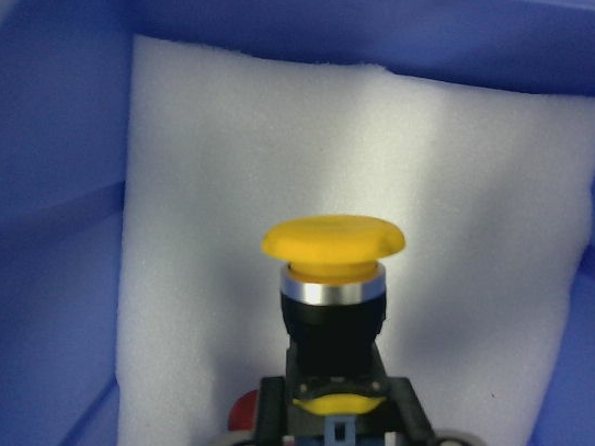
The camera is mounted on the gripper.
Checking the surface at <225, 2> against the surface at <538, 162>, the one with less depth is the surface at <225, 2>.
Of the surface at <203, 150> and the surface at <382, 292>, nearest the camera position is the surface at <382, 292>.
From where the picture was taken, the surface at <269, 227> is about 20 centimetres away.
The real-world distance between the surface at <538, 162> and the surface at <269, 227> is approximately 10 centimetres.
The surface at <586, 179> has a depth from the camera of 19 centimetres.
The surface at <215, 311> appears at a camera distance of 20 centimetres.
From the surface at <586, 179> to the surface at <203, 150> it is 14 centimetres.
